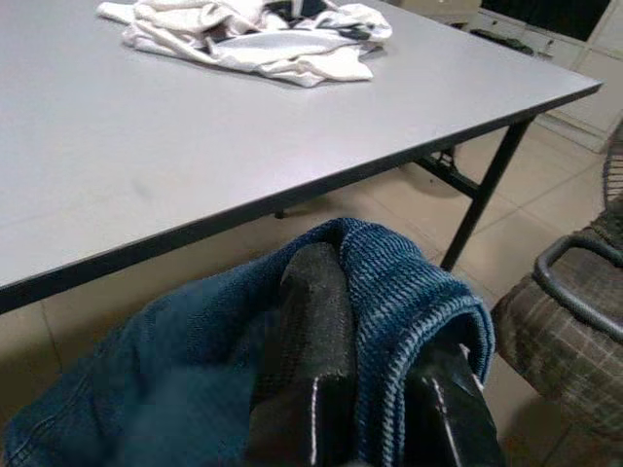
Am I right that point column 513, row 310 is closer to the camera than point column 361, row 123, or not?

Nope.

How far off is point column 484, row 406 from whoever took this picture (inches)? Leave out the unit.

2.4

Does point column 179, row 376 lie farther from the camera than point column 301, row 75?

Nope.

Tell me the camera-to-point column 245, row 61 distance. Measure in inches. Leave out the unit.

15.1

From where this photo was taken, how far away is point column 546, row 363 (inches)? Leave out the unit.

24.5

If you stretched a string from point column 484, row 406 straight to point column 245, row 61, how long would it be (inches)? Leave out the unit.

15.4

